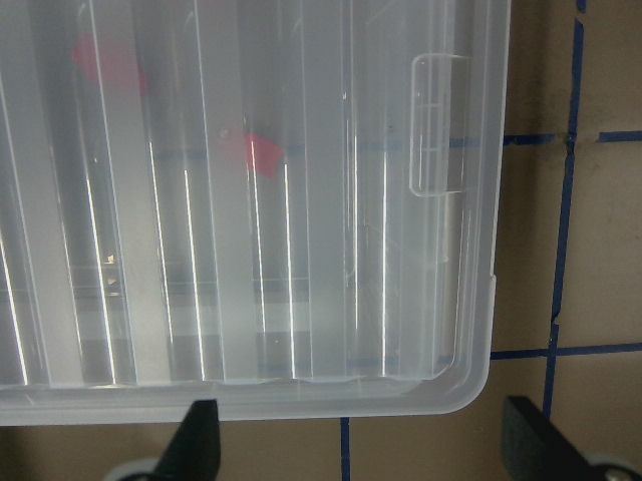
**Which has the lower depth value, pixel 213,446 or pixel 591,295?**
Pixel 213,446

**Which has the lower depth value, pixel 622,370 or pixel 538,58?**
Pixel 538,58

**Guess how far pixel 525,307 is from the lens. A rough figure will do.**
About 515mm

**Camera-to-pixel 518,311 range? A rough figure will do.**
About 516mm

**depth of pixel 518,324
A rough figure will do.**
About 520mm

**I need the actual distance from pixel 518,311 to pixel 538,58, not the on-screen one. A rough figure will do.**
About 266mm

